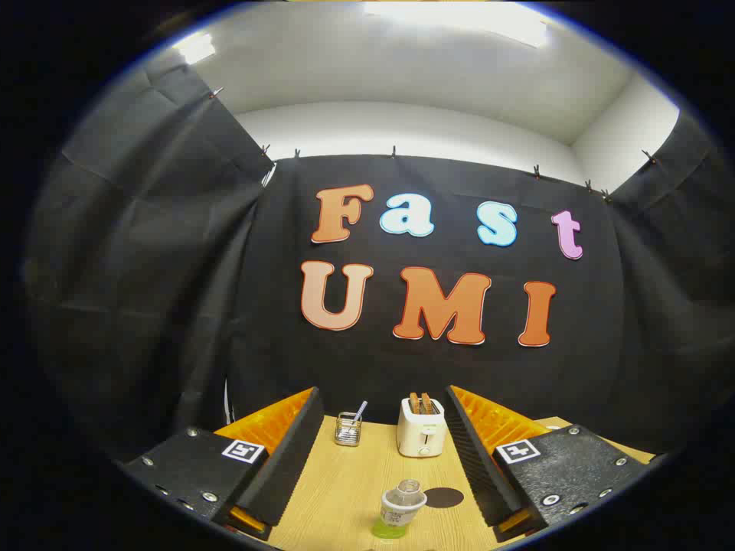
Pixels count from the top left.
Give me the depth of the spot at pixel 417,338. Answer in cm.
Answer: 83.9 cm.
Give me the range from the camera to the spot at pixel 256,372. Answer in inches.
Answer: 34.2 in.
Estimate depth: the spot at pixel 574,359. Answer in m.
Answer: 0.727 m.
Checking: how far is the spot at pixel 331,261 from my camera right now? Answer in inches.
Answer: 38.7 in.
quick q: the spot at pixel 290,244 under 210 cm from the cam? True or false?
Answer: True.
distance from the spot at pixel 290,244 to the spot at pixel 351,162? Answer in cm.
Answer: 58.7 cm.
